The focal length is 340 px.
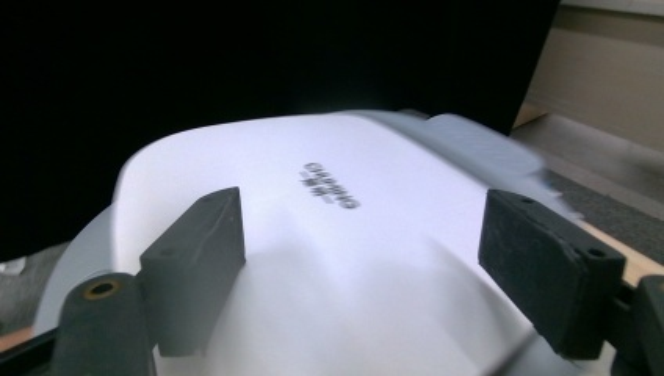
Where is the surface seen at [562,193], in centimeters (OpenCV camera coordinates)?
(102.6, 2.6, 149.8)

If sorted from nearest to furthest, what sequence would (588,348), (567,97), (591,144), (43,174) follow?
(588,348), (43,174), (567,97), (591,144)

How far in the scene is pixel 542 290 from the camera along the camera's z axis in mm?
74

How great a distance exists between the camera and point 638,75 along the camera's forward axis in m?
1.251

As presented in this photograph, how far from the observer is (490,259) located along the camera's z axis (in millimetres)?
92

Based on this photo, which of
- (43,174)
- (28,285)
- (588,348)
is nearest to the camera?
(588,348)

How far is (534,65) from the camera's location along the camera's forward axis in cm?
120.0

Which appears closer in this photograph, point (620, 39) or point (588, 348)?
point (588, 348)

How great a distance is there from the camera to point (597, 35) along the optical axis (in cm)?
130.8

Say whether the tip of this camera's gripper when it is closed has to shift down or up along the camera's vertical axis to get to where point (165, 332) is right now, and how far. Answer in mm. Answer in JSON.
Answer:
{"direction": "down", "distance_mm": 22}

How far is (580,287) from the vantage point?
0.065 metres

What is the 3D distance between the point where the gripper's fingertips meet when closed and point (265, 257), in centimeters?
5.0

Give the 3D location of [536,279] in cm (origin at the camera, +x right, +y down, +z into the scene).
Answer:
(4.6, 2.1, 7.6)

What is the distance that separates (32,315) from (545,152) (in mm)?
2327

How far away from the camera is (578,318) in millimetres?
66

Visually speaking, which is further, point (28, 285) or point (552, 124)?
point (552, 124)

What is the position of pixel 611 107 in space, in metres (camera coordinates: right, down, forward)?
(1.130, -0.324, 1.362)

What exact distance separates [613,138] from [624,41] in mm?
721

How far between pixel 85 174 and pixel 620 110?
2.035 m

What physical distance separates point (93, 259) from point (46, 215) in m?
1.429

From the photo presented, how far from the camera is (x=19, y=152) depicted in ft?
3.442

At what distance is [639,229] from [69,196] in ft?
7.001

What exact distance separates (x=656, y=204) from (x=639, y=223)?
0.164 meters

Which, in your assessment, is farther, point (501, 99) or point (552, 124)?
point (552, 124)

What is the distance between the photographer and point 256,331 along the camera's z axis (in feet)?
0.380

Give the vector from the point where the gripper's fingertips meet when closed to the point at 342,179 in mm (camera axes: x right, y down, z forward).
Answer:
(-3, -11, 67)

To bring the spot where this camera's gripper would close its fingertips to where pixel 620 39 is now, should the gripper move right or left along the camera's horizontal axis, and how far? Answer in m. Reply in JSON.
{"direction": "right", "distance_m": 1.065}
